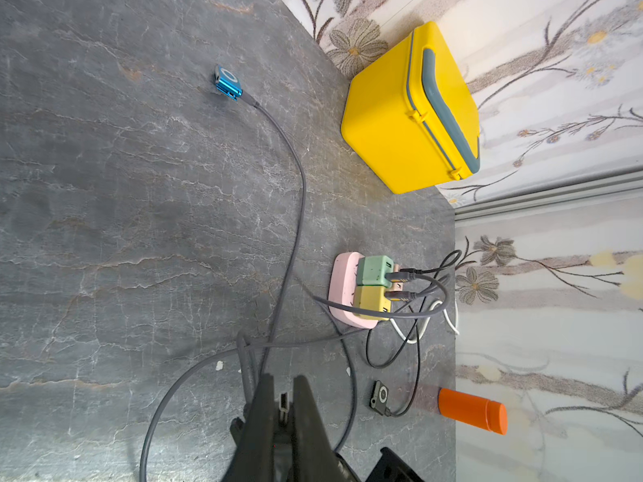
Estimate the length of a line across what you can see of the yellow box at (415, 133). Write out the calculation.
Physical size: about 23.5 cm
Edges: (378, 58), (441, 183)
Size in the image = sqrt((441 - 378)^2 + (183 - 58)^2) = 140 px
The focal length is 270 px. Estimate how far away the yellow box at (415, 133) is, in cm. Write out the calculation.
Distance = focal length * physical size / size in the image = 270 * 23.5 / 140 = 45.3 cm
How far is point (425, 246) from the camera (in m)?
0.660
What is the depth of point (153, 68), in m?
0.283
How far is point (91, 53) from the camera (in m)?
0.247
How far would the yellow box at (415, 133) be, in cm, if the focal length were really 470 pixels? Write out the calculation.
Distance = focal length * physical size / size in the image = 470 * 23.5 / 140 = 78.9 cm
